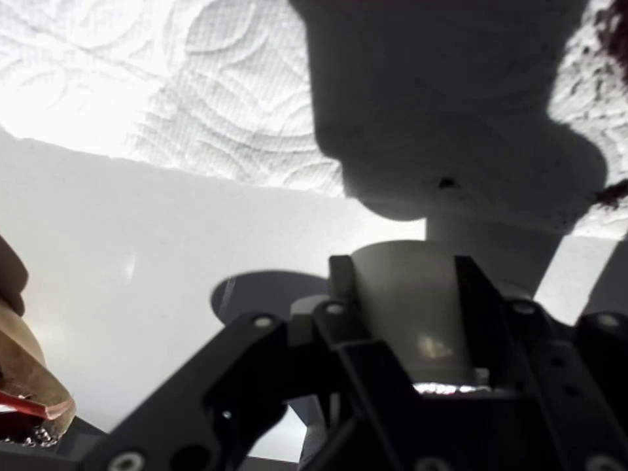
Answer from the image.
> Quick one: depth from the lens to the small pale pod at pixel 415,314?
Approximately 0.143 meters.
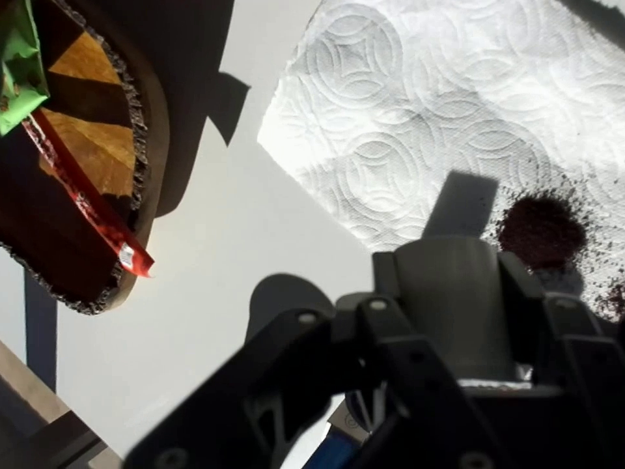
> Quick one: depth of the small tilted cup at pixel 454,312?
Approximately 0.145 meters.
